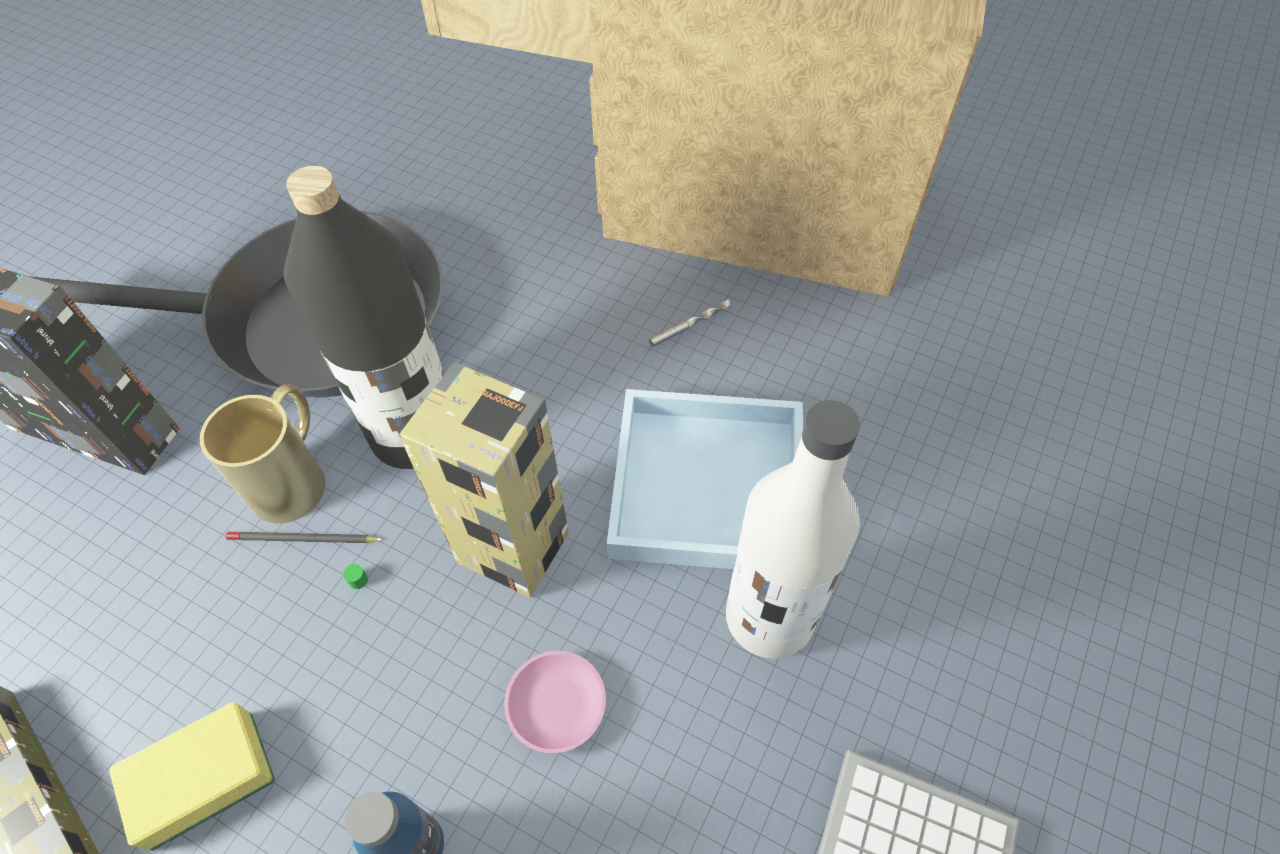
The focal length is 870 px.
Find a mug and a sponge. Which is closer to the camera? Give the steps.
Mug: at (275, 473), depth ≈ 73.6 cm
Sponge: at (190, 777), depth ≈ 64.6 cm
Depths: 64.6 < 73.6
Closer: sponge
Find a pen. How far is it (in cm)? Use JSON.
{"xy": [300, 537], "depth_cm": 78.0}
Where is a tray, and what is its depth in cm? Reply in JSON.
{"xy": [693, 473], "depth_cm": 81.6}
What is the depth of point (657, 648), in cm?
73.0
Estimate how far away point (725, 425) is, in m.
0.84
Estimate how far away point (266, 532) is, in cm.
78.5
